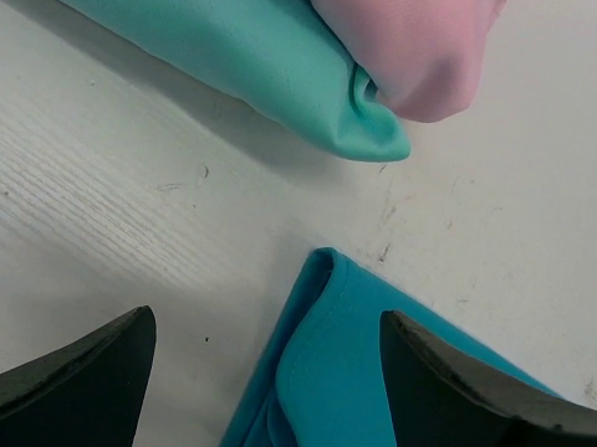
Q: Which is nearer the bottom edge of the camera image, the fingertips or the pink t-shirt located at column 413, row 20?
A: The fingertips are nearer the bottom of the camera image than the pink t-shirt located at column 413, row 20.
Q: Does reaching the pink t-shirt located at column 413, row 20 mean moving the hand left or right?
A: Right, I think.
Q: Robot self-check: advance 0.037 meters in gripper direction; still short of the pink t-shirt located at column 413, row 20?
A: yes
